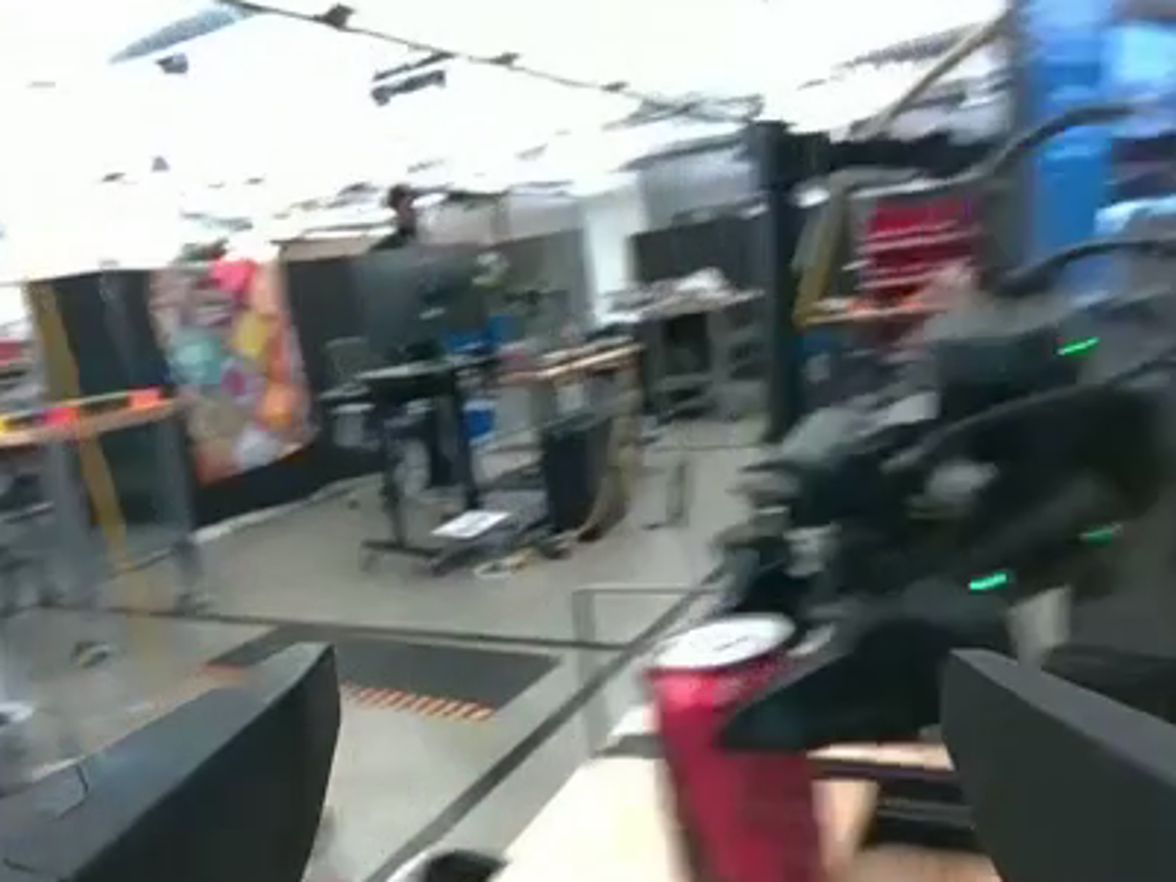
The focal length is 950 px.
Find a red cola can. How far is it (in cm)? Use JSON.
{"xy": [746, 821], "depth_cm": 37.7}
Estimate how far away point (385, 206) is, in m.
5.559
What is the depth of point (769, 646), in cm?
37.6
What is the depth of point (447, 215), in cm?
556.0
